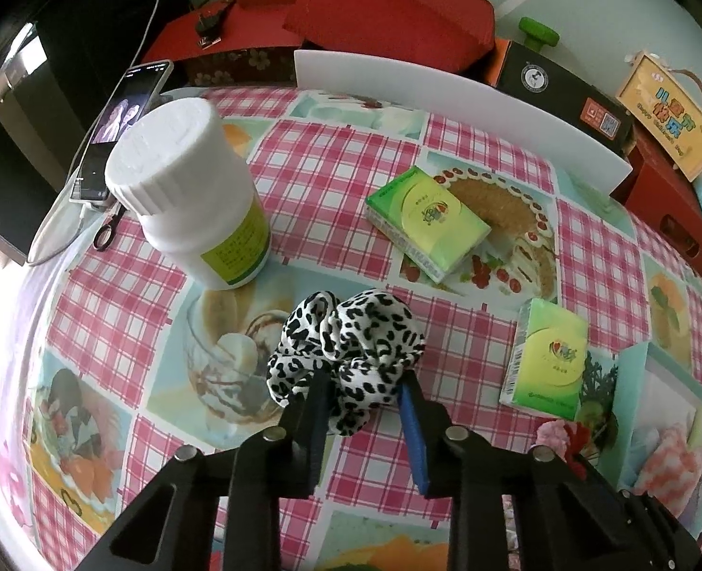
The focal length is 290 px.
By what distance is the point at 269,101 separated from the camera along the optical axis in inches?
9.14

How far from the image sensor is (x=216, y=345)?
0.498 ft

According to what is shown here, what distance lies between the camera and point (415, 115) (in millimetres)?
224

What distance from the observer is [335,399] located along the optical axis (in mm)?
117

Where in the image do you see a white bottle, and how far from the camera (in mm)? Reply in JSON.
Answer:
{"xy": [190, 191], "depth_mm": 88}

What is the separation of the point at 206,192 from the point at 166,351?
106 mm

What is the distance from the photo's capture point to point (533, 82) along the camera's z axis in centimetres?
19.2

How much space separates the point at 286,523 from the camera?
4.38 inches

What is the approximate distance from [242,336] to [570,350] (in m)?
0.186

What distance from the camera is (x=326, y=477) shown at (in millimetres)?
123

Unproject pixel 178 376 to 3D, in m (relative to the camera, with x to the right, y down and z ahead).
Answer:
(-0.101, 0.051, 0.142)

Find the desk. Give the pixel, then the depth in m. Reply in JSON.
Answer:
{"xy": [314, 205], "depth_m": 0.188}

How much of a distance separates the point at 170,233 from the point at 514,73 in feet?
0.997

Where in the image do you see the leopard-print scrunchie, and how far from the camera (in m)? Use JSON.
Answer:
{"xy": [348, 338], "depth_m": 0.121}

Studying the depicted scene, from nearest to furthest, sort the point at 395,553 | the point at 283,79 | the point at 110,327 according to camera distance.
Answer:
the point at 395,553
the point at 110,327
the point at 283,79

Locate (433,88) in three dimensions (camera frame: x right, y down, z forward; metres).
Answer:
(0.080, -0.201, 0.238)

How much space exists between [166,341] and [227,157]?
116 mm

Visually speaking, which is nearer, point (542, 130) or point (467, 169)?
point (467, 169)

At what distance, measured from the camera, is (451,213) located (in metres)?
0.159

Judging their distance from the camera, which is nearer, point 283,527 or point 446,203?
point 283,527
